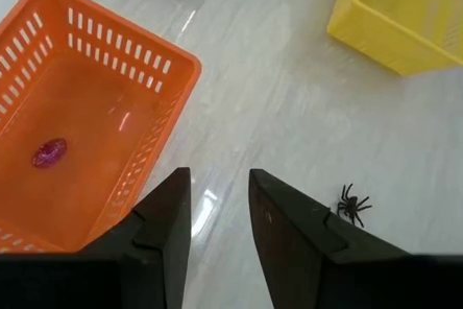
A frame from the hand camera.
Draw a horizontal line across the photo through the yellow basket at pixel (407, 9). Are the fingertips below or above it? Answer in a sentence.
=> In the photo, the fingertips are below the yellow basket at pixel (407, 9).
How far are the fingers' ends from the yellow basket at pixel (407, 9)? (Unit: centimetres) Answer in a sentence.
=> The distance separating the yellow basket at pixel (407, 9) from the fingertips is 34.0 cm.
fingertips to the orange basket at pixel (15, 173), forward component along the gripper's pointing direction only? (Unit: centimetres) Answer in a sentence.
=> The fingertips would draw level with the orange basket at pixel (15, 173) after a forward move of 9.7 cm.
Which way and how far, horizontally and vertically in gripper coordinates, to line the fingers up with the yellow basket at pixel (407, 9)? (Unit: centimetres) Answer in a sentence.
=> It's 20.9 cm right and 4.9 cm up in the gripper's frame.
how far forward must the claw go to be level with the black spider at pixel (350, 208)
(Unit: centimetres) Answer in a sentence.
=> The gripper's remaining advance to be level with the black spider at pixel (350, 208) is 13.1 cm.
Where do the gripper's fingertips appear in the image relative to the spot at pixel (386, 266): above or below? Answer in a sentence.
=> In the image, the gripper's fingertips are above the spot at pixel (386, 266).
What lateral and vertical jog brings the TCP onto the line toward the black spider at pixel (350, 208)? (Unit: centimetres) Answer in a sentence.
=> The gripper is lined up with the black spider at pixel (350, 208) once it moves 11.6 cm right and 9.7 cm down.
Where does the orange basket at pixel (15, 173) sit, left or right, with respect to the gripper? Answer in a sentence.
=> Relative to the end effector, the orange basket at pixel (15, 173) falls on the left.
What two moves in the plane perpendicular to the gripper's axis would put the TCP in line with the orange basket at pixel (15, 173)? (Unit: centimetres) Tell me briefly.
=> Move 12.4 cm left and 4.9 cm down.
